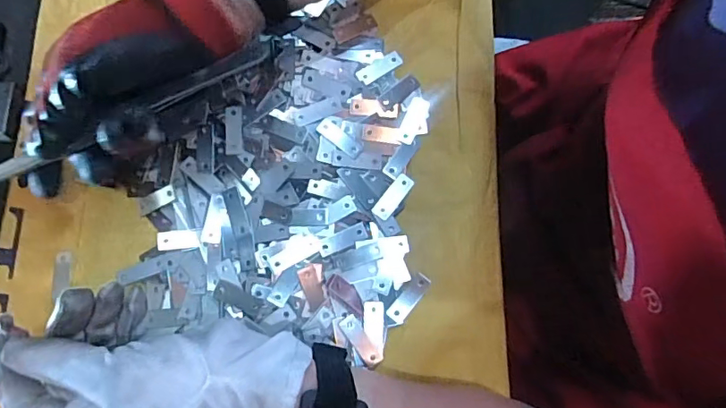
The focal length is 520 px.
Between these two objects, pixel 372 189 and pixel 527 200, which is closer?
pixel 372 189

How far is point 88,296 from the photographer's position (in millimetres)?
261

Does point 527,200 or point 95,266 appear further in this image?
point 527,200

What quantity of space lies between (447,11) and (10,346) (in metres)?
0.347

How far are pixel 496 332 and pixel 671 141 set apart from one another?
6.60 inches

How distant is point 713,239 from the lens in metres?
0.231

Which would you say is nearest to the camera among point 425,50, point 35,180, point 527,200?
point 35,180

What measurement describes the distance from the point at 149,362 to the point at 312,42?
25.4cm

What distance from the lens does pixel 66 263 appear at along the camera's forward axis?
355mm

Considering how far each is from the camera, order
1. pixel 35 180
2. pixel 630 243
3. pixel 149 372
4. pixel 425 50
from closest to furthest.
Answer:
1. pixel 149 372
2. pixel 630 243
3. pixel 35 180
4. pixel 425 50

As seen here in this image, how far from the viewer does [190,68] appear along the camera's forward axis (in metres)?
0.309

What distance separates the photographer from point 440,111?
0.374 meters

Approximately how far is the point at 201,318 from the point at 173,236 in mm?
59

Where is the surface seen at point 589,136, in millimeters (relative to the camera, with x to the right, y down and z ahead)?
(205, -61, 467)

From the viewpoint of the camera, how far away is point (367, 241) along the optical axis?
35.4cm

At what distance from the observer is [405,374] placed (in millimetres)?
335

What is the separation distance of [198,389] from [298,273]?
0.384 ft

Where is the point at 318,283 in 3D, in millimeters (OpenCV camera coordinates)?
(-30, 53, 344)

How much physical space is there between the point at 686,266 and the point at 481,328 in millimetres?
135

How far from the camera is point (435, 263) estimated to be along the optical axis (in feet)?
1.143

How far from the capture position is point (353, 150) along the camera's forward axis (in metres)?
0.367

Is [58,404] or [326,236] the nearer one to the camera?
[58,404]

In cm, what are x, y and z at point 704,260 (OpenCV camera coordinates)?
(15.8, 2.6, 23.8)
